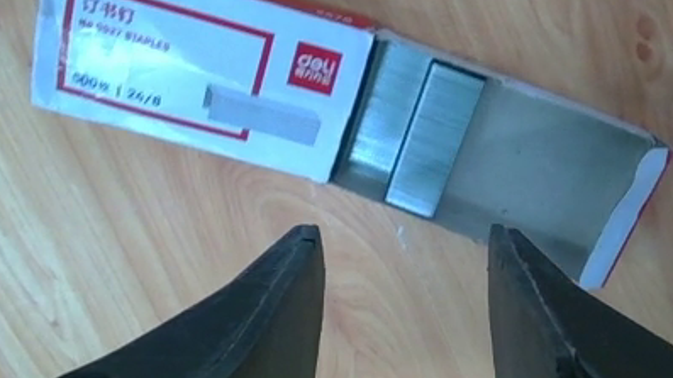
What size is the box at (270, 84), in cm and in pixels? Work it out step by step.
True size ≈ 13.4 cm
Edge pixels: (40, 8), (640, 206)
Size in pixels = sqrt((640 - 40)^2 + (206 - 8)^2) = 632 px
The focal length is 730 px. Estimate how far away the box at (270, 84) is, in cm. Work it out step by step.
Distance from the camera = focal length * true size / size in pixels = 730 * 13.4 / 632 = 15.5 cm
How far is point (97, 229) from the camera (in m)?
0.208
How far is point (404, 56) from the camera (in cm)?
16.2
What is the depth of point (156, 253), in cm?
20.7
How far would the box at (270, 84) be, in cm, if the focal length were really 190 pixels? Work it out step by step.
Distance from the camera = focal length * true size / size in pixels = 190 * 13.4 / 632 = 4.0 cm
